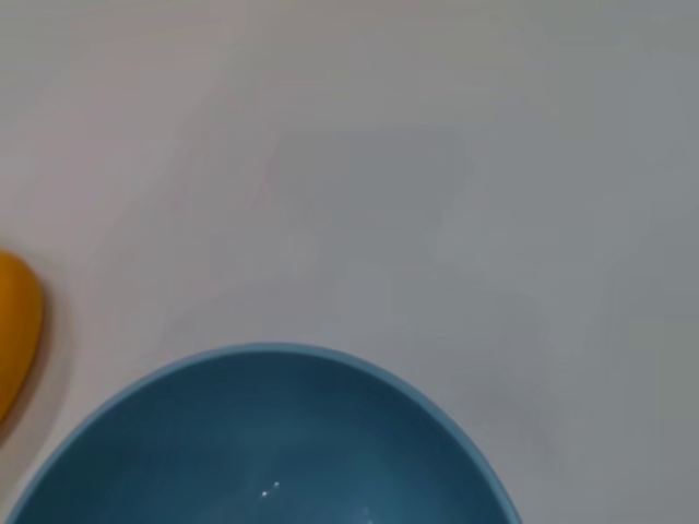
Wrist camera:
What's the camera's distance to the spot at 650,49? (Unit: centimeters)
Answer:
40 cm
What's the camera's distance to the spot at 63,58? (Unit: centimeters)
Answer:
46 cm
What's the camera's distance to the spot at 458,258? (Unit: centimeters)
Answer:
33 cm
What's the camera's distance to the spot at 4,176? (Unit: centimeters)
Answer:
40 cm
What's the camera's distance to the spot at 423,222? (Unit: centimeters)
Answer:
35 cm
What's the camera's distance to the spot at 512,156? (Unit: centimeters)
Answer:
36 cm
